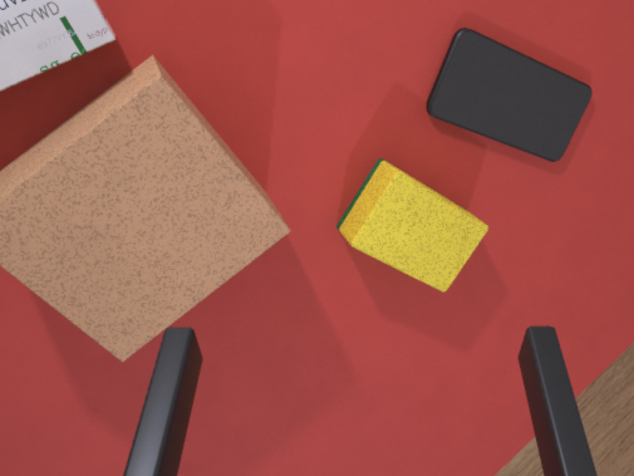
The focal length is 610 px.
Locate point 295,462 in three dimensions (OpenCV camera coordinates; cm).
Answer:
(-2.0, 21.6, 58.4)

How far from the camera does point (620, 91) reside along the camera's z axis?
0.52m

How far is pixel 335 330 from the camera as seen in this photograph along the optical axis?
1.760ft

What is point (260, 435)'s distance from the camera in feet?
1.83

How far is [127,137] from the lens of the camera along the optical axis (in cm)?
34.9

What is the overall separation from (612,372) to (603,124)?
1604mm

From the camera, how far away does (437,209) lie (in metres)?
0.47

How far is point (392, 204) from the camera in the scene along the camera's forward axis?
0.46m

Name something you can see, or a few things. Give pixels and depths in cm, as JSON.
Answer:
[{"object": "sponge", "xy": [411, 226], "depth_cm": 47.0}, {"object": "phone", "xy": [507, 96], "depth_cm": 48.3}, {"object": "box", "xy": [126, 212], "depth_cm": 36.6}]

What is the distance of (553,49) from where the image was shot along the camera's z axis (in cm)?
48.7

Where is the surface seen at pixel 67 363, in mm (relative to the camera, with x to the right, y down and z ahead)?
(-187, 95, 477)

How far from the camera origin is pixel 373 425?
0.59m
